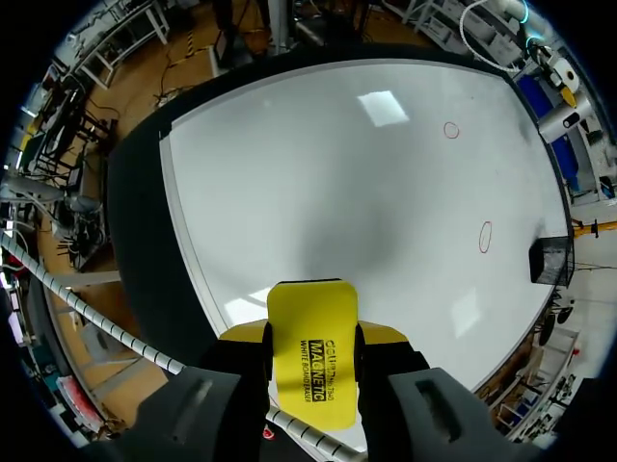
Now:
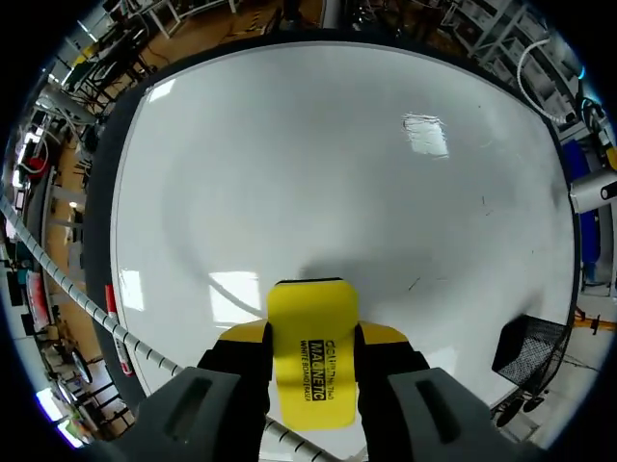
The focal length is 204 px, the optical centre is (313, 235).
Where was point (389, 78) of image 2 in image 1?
[419, 93]
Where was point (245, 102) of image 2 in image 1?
[329, 132]
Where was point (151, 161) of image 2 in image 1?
[238, 210]
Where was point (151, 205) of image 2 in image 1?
[270, 258]
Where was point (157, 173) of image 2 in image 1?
[259, 222]
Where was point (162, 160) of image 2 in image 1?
[257, 206]
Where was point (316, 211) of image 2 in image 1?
[427, 214]
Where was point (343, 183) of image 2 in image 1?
[434, 190]
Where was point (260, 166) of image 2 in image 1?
[379, 191]
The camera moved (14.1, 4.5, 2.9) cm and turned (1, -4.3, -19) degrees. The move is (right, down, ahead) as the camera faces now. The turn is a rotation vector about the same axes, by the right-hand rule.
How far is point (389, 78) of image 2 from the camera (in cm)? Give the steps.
In image 1: (419, 93)
Lens distortion: too large to triangulate
Depth ≈ 17.6 cm
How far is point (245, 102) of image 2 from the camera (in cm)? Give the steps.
In image 1: (329, 132)
Lens distortion: too large to triangulate
Depth ≈ 17.4 cm
